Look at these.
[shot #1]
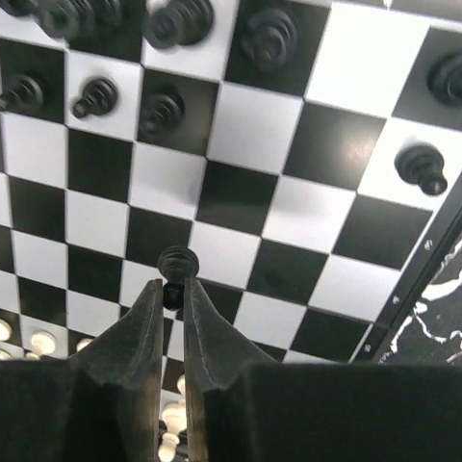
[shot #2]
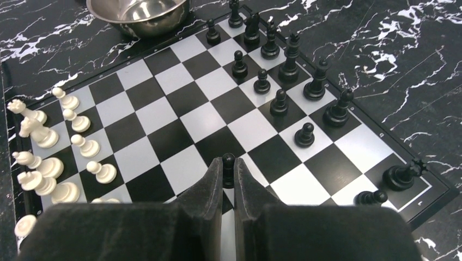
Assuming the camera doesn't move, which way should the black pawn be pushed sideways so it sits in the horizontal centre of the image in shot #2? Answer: left
